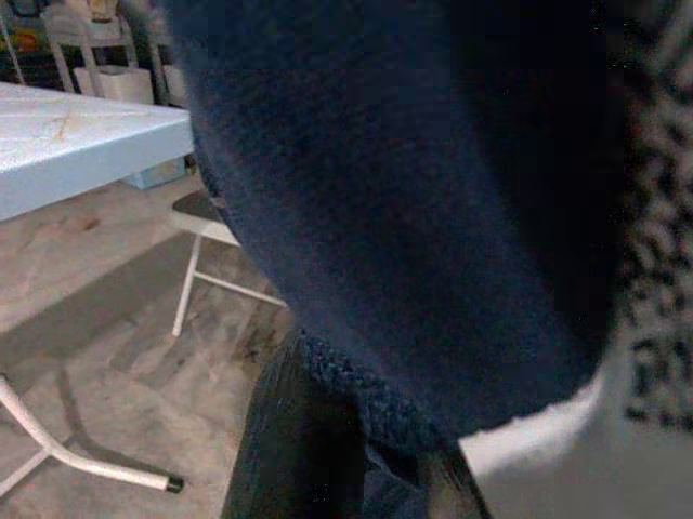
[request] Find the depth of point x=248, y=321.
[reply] 121.8 cm.
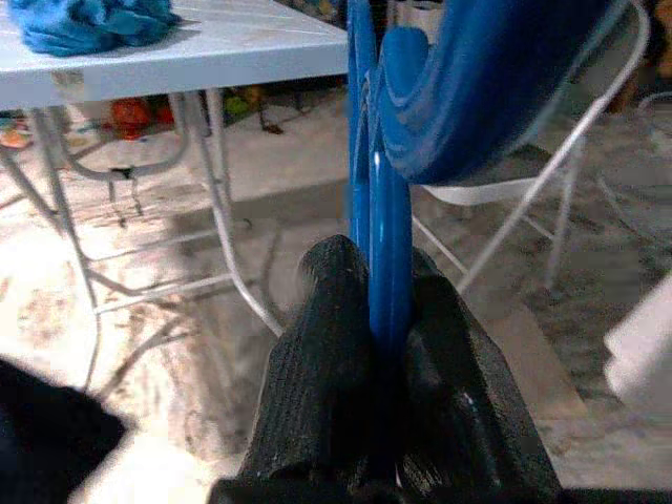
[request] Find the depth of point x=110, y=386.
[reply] 96.1 cm.
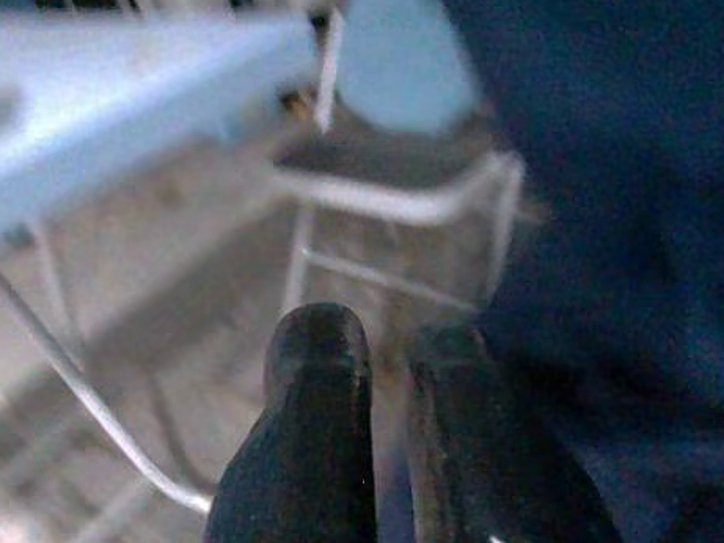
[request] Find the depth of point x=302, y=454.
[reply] 6.4 cm.
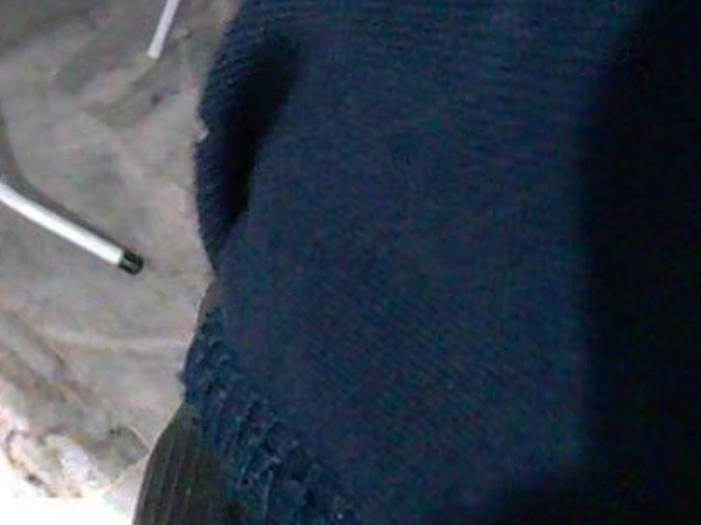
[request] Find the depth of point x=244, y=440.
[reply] 6.0 cm.
